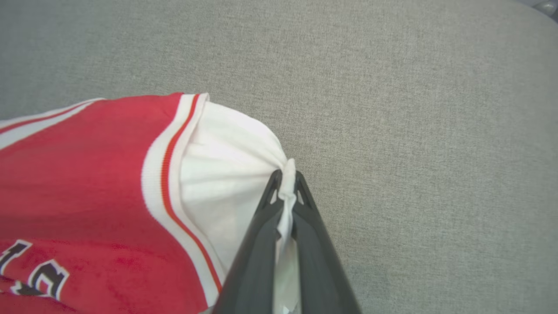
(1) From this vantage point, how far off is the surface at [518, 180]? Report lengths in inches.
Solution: 7.0 in.
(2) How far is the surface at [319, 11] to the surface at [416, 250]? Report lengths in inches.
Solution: 8.9 in.
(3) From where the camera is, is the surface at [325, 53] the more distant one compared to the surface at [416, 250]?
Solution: Yep.
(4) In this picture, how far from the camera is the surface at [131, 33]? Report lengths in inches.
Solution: 7.6 in.
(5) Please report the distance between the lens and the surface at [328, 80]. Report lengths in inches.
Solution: 7.3 in.
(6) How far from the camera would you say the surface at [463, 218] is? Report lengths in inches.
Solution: 6.7 in.
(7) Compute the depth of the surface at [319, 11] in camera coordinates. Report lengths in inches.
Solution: 8.0 in.
